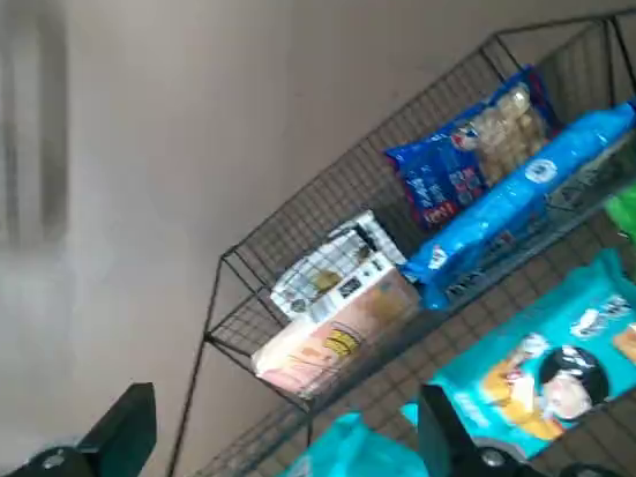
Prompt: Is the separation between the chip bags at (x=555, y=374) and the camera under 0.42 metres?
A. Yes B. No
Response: A. Yes

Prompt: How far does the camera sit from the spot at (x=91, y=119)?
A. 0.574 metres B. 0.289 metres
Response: A. 0.574 metres

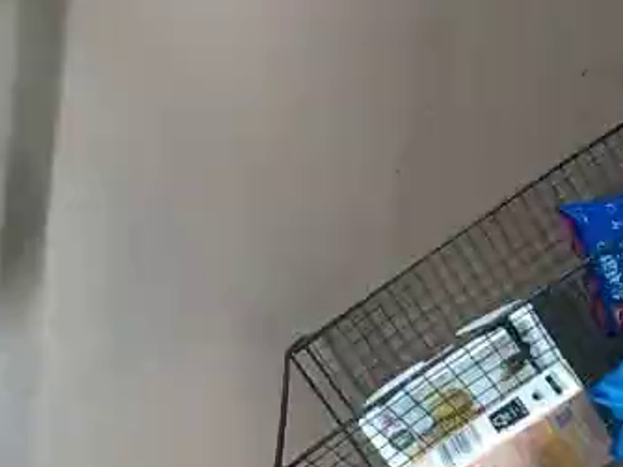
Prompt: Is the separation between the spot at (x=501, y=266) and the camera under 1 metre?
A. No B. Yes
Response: B. Yes

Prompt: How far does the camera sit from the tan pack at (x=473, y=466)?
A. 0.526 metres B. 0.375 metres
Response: B. 0.375 metres

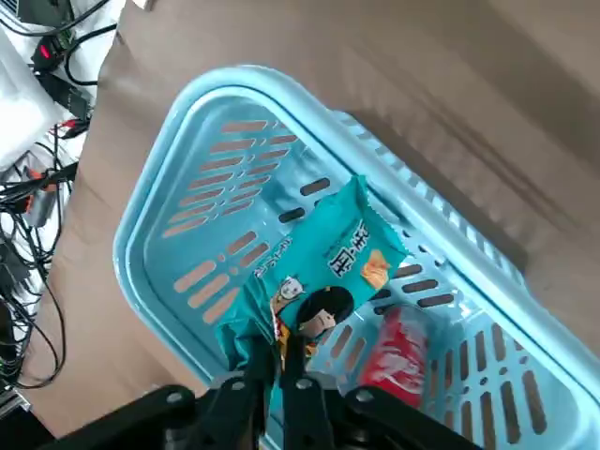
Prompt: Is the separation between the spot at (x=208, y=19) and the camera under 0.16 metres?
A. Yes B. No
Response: B. No

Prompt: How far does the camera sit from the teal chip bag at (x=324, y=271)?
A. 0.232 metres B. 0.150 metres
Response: B. 0.150 metres

